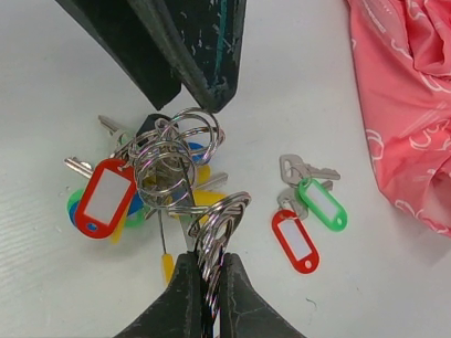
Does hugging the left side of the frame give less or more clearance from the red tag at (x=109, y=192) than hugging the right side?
Less
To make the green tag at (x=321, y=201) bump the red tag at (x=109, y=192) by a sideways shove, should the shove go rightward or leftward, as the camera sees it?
Leftward
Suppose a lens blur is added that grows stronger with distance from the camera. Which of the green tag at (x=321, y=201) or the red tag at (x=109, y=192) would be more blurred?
The green tag
